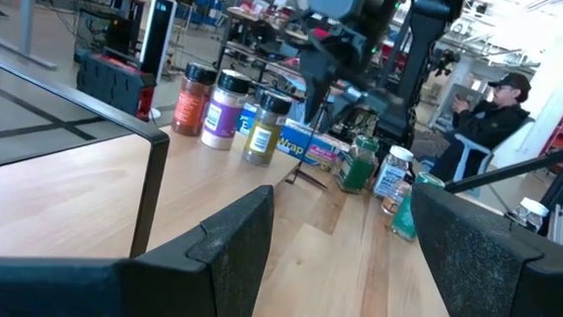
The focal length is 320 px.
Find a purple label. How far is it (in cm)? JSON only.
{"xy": [223, 115], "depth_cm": 45.5}
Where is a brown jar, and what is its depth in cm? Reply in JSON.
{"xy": [200, 76], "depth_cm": 44.9}
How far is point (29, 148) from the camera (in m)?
1.69
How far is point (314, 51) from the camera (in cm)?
38.8
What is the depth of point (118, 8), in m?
3.39
